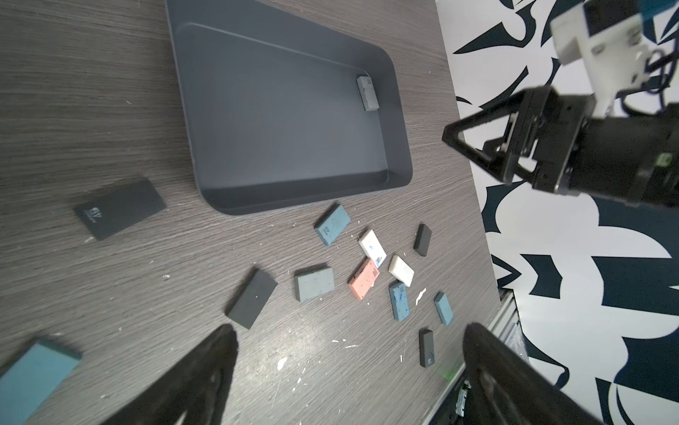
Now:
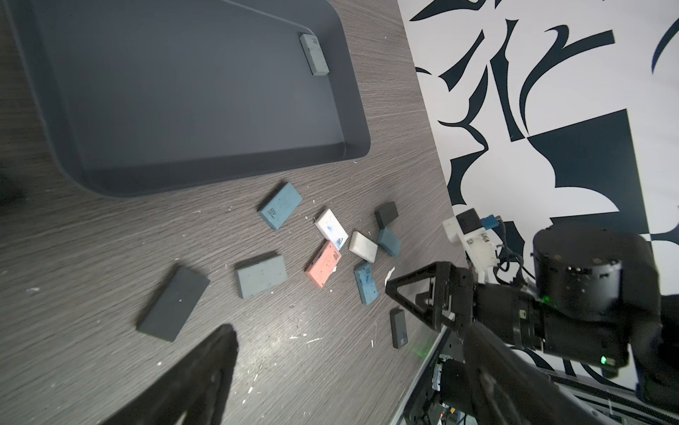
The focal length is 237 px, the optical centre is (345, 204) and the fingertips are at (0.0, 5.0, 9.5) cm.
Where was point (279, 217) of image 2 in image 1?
[331, 234]
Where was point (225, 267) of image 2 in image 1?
[287, 273]
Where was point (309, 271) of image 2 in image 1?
[352, 283]
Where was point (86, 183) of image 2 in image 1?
[206, 200]
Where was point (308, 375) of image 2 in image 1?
[345, 377]
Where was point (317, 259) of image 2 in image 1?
[359, 274]
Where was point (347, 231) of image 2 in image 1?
[385, 251]
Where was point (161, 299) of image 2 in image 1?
[243, 293]
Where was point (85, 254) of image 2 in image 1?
[197, 253]
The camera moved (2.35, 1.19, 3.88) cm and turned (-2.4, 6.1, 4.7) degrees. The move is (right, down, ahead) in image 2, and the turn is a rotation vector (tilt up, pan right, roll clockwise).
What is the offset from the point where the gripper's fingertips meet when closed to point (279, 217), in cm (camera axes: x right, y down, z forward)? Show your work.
In image 1: (331, 234)
Lens distortion: small
Corrected for the turn = (331, 234) rotated by (2.4, -6.1, -4.7) degrees = (308, 226)
Parallax in x = 308 - 279 = 29 px
Pixels from centre = 308 - 345 = -37 px
Depth = (focal length * move right - pixels from centre * move ahead) / parallax = (237 * 2.35 - (-37) * 3.88) / 29 = (556.95 - (-143.56)) / 29 = 700.51 / 29 = 24.2 cm
Right of the camera = (x - centre x) * depth / focal length = (279 - 345) * 24.2 / 237 = -6.7 cm
Down from the camera = (y - centre y) * depth / focal length = (217 - 204) * 24.2 / 237 = 1.3 cm
From the fingertips = (right, down, depth) - fingertips = (-6.7, 1.3, 24.2) - (0.0, 5.0, 9.5) = (-6.7, -3.7, 14.7) cm
Between the fingers? no
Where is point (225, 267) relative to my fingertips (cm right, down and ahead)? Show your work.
In image 1: (287, 273)
Lens distortion: small
Corrected for the turn = (287, 273) rotated by (2.4, -6.1, -4.7) degrees = (266, 270)
Parallax in x = 266 - 225 = 41 px
Pixels from centre = 266 - 345 = -79 px
Depth = (focal length * move right - pixels from centre * move ahead) / parallax = (237 * 2.35 - (-79) * 3.88) / 41 = (556.95 - (-306.52)) / 41 = 863.47 / 41 = 21.1 cm
Right of the camera ~ -10.7 cm
Down from the camera ~ 5.2 cm
From the fingertips = (right, down, depth) - fingertips = (-10.7, 5.2, 21.1) - (0.0, 5.0, 9.5) = (-10.7, 0.2, 11.6) cm
Between the fingers? no
